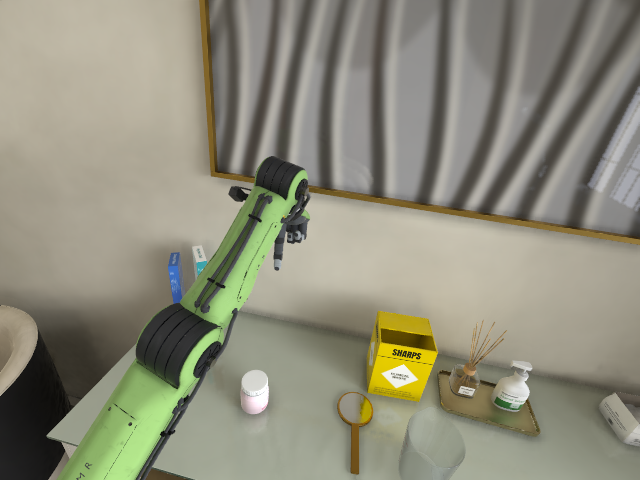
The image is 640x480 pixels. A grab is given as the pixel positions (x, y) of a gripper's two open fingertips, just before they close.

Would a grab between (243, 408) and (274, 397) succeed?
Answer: No

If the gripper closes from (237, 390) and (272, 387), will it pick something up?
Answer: Yes

